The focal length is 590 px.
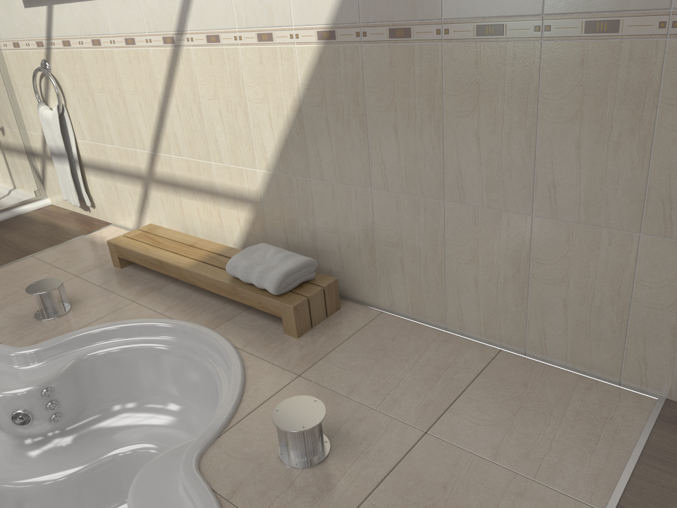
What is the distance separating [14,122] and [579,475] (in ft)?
12.5

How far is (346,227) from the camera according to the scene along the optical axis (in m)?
2.30

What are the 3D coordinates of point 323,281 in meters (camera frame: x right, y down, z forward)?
(-0.06, 0.11, 2.31)

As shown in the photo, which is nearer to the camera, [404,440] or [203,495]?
[203,495]

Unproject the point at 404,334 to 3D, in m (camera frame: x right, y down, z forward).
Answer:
(0.24, 0.30, 2.17)

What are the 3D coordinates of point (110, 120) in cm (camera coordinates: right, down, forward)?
(-121, -71, 312)

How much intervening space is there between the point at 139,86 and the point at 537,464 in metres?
2.40

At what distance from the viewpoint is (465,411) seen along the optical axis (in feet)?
5.75

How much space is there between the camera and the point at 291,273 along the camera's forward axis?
2.22 metres

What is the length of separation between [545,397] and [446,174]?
0.76 m

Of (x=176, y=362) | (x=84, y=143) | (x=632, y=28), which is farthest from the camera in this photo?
(x=84, y=143)

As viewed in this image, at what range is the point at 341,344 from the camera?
7.02ft

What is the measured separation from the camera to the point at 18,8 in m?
3.30

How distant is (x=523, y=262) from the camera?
6.10 ft

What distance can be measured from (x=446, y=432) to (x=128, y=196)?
236 centimetres

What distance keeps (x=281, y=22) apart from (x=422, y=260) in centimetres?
100

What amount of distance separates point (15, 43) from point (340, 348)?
2.84 meters

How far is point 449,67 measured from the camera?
69.7 inches

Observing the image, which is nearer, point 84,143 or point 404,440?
point 404,440

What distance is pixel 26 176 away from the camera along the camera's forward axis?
12.8 ft

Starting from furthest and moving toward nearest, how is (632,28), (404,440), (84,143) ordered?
(84,143), (404,440), (632,28)

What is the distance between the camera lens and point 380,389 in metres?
1.88

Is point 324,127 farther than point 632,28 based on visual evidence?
Yes
